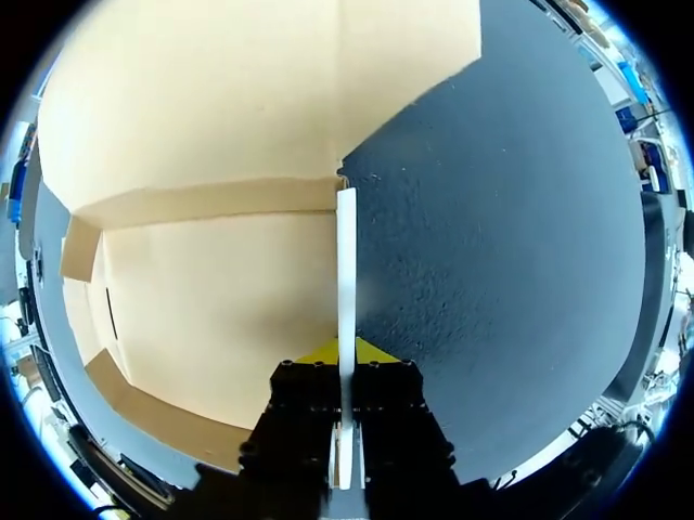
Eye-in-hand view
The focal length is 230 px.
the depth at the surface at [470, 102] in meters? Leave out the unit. 0.10
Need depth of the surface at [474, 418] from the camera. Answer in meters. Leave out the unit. 0.11
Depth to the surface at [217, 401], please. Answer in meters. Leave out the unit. 0.11
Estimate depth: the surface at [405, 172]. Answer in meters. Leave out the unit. 0.10
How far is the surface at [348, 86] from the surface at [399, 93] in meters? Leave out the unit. 0.03
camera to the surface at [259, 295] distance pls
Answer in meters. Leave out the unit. 0.11
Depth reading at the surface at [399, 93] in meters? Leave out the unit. 0.10
